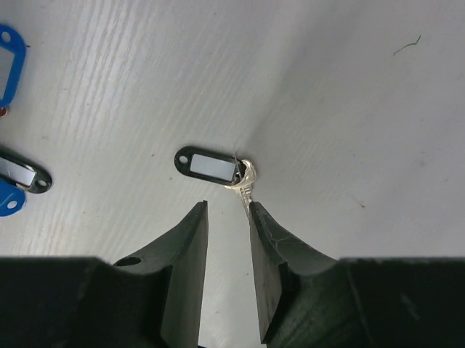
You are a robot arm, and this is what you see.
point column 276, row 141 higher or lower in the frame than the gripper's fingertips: Higher.
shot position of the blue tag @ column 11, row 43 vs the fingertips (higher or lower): Higher.
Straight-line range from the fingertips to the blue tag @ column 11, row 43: 15 cm.
